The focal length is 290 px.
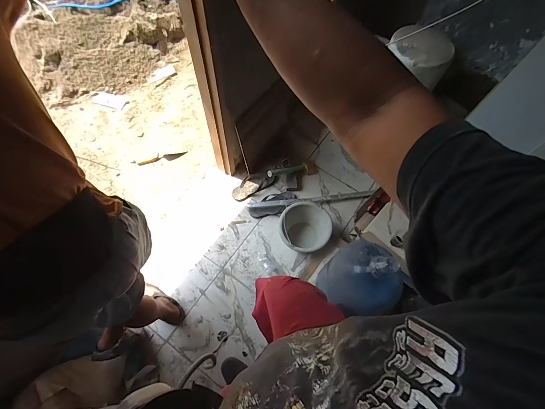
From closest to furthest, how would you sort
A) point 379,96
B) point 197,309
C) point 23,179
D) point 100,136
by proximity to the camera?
point 379,96 < point 23,179 < point 197,309 < point 100,136

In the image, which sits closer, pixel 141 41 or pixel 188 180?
pixel 188 180

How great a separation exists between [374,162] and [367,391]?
186mm

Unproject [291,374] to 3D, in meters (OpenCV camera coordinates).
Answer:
(0.021, 0.180, 0.305)

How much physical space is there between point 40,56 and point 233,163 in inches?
66.75

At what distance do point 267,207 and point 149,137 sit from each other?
1.057 metres

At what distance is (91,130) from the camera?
2.023 m

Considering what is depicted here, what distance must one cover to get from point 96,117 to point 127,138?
317 mm

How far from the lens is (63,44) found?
6.944ft

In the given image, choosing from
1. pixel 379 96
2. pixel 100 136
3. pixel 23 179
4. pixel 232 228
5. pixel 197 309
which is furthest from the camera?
pixel 100 136

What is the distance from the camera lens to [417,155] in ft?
0.748

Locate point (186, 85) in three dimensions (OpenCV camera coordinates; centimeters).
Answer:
(-67.4, -93.6, 227.9)

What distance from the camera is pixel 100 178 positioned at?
5.872ft

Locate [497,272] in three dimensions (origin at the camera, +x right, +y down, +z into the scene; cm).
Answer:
(13.8, 4.2, 17.8)

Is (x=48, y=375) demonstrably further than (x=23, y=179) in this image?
Yes

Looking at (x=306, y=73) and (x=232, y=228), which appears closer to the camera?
(x=306, y=73)

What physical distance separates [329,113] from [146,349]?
1325mm

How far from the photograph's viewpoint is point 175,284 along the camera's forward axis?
1468 mm

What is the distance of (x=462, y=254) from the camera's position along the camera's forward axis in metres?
0.201

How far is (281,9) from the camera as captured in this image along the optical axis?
300mm

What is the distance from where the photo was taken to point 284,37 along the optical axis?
0.308m

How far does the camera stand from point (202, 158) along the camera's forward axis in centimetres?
188.2

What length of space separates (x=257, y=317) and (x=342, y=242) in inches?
27.82
